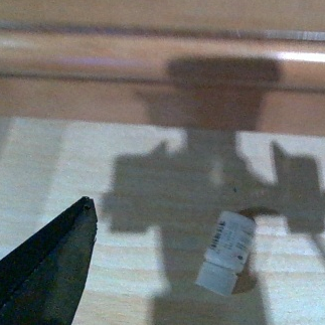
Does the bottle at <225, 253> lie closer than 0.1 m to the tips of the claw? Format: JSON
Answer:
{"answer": false}
